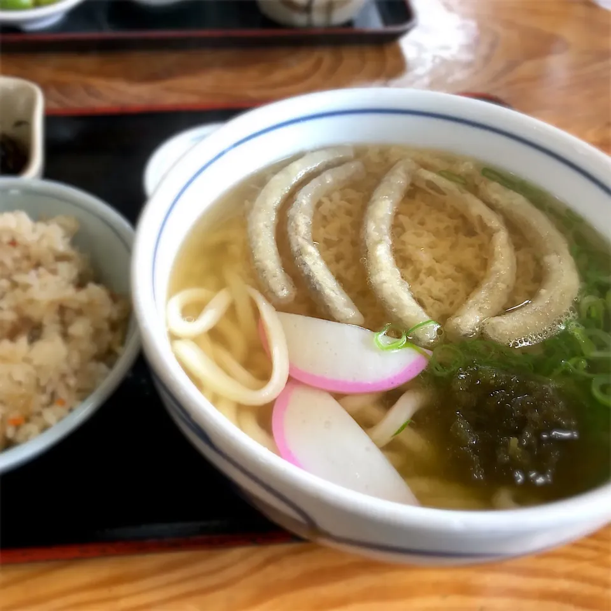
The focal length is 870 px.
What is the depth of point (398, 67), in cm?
53.9
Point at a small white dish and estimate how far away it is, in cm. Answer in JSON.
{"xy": [172, 154], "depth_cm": 42.6}
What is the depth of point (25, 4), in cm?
50.1
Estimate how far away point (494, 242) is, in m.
0.36
